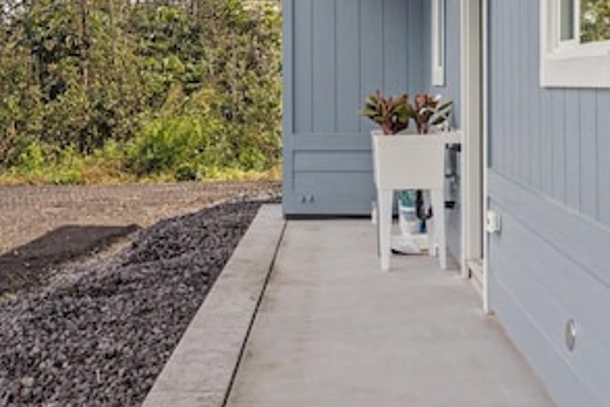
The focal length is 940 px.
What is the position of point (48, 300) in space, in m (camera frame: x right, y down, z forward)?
(-1.40, 0.52, 5.18)

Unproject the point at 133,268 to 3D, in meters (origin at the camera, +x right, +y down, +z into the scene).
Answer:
(-1.07, 0.40, 5.95)

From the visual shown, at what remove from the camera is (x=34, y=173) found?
13479 mm

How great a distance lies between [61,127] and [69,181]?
1.11 m

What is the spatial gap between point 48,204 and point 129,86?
3.63 m

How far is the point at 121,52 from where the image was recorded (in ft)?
46.2

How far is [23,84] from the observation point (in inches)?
556

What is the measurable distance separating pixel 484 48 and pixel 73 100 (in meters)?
10.1

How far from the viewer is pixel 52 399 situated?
3467 mm

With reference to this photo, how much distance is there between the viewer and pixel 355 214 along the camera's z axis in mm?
7822

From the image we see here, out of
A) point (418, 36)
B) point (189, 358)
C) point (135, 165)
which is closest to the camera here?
point (189, 358)

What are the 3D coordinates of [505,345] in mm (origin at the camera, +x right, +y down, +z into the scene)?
(828, 582, 4002)

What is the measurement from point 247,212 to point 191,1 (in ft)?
26.5

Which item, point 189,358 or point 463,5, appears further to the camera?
point 463,5

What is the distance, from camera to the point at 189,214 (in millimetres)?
8822

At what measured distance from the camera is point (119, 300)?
16.3ft

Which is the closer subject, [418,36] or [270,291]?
[270,291]

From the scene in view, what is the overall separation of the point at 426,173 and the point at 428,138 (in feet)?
0.73

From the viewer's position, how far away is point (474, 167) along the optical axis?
543 cm

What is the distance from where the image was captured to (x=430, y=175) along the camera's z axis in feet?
18.4

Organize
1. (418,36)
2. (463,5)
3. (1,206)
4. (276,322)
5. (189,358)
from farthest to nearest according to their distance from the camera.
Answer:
(1,206) > (418,36) > (463,5) > (276,322) > (189,358)

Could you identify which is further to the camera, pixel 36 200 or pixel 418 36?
pixel 36 200

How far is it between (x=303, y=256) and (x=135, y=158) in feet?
25.8
